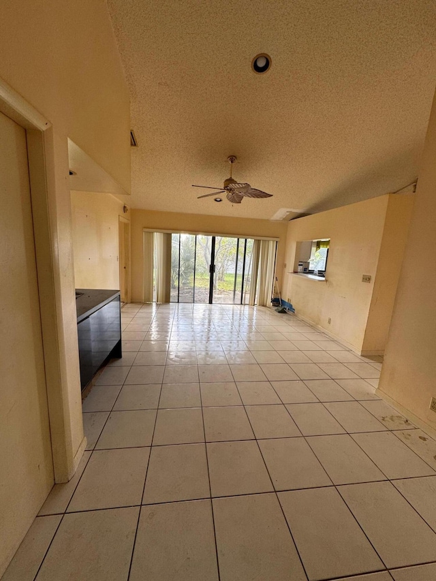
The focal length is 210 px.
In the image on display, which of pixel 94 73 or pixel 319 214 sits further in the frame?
pixel 319 214

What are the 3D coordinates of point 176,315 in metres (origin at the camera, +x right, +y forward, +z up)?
(-0.90, 4.67, -0.55)

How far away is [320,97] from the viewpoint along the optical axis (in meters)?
2.21

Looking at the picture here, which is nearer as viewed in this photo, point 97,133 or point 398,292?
point 97,133

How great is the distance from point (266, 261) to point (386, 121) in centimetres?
368

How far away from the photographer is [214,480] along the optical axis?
1299 millimetres

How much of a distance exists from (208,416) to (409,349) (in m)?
1.88

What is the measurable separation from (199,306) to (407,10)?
5090 millimetres

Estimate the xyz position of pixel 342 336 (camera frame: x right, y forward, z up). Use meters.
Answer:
(2.09, 3.60, -0.77)

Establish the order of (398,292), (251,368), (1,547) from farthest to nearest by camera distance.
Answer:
(251,368)
(398,292)
(1,547)

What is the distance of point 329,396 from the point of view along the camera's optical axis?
7.09ft

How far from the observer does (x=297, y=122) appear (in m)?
2.56

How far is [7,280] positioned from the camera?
856mm

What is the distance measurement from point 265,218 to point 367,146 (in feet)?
9.63

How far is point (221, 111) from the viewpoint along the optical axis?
2.45m

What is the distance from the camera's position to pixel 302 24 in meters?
1.63

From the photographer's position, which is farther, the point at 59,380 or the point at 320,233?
the point at 320,233

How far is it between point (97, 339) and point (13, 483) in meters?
1.17

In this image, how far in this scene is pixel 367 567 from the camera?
3.16 feet

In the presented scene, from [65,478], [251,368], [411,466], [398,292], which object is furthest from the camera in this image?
[251,368]

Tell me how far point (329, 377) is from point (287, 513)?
1.65 meters

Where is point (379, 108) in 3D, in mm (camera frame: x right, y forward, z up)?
(1708, 2262, 1920)

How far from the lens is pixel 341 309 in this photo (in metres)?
3.66
